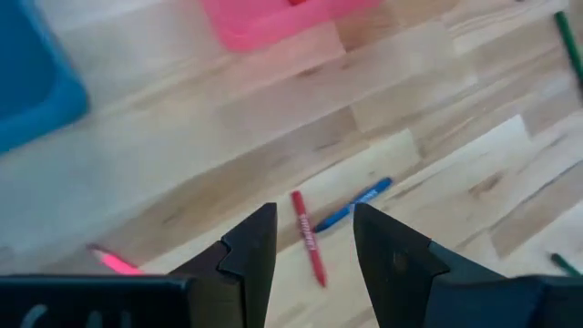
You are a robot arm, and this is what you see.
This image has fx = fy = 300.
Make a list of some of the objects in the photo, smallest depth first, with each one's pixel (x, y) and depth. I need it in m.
red crayon: [311, 246], 0.258 m
blue crayon: [385, 183], 0.278 m

